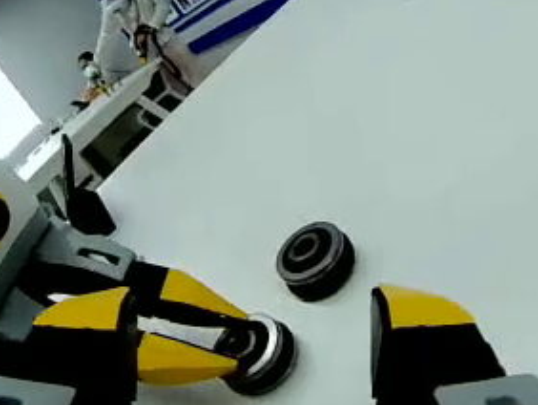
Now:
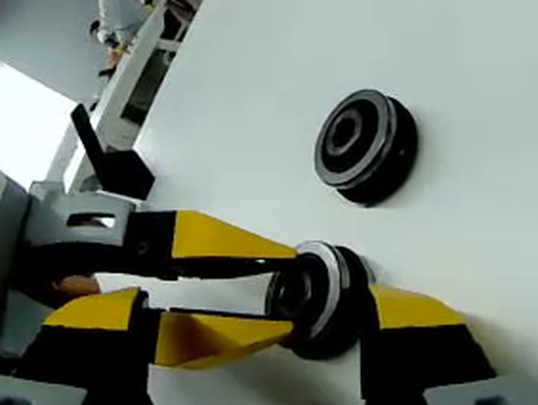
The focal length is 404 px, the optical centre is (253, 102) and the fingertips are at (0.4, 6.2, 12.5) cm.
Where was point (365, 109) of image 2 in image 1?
[323, 236]
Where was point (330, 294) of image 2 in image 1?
[266, 351]
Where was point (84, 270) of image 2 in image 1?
[83, 290]
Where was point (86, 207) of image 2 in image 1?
[96, 245]
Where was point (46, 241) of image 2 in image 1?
[57, 260]
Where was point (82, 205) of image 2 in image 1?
[93, 243]
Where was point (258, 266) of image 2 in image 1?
[217, 320]
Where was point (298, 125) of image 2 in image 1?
[257, 230]
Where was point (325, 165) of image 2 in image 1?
[283, 264]
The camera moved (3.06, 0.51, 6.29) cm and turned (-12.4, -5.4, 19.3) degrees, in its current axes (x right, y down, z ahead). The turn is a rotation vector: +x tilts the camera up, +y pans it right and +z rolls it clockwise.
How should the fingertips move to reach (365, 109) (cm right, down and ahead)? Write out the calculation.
Same point in image 1: (323, 236)
Lens distortion: too large to triangulate
Estimated depth ≈ 15.2 cm
Right of the camera = (x - centre x) × depth / focal length = (365 - 253) × 15.2 / 404 = 4.2 cm
Down from the camera = (y - centre y) × depth / focal length = (109 - 102) × 15.2 / 404 = 0.3 cm
Offset = (right, down, depth) - fingertips = (4.2, 0.3, 15.2) - (0.4, 6.2, 12.5) = (3.8, -5.9, 2.7) cm
Is that point where the fingertips would close? no
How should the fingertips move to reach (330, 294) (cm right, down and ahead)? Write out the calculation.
Same point in image 1: (266, 351)
Lens distortion: too large to triangulate
Estimated depth ≈ 11.9 cm
Right of the camera ≈ 2.5 cm
Down from the camera ≈ 6.2 cm
Offset = (right, down, depth) - fingertips = (2.5, 6.2, 11.9) - (0.4, 6.2, 12.5) = (2.1, 0.0, -0.6) cm
Is that point where the fingertips would close? maybe
